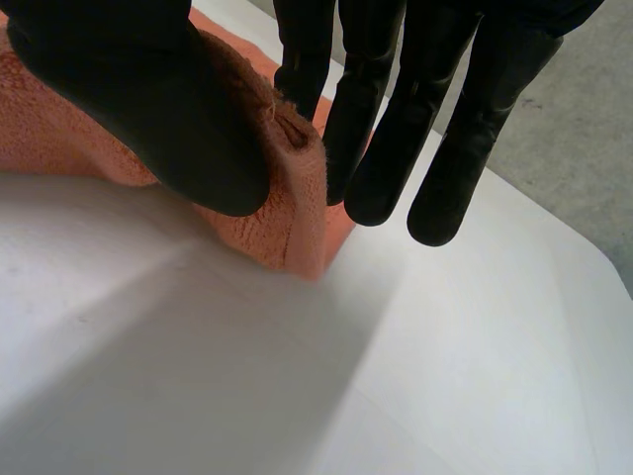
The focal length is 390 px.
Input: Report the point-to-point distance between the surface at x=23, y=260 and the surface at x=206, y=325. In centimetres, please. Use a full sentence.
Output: The Euclidean distance from the surface at x=23, y=260 to the surface at x=206, y=325 measures 6.5 cm.
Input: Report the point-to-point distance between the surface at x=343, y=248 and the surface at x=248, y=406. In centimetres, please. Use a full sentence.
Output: The Euclidean distance from the surface at x=343, y=248 to the surface at x=248, y=406 measures 11.7 cm.
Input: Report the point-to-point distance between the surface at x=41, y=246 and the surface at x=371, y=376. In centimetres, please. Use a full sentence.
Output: The Euclidean distance from the surface at x=41, y=246 to the surface at x=371, y=376 measures 13.9 cm.
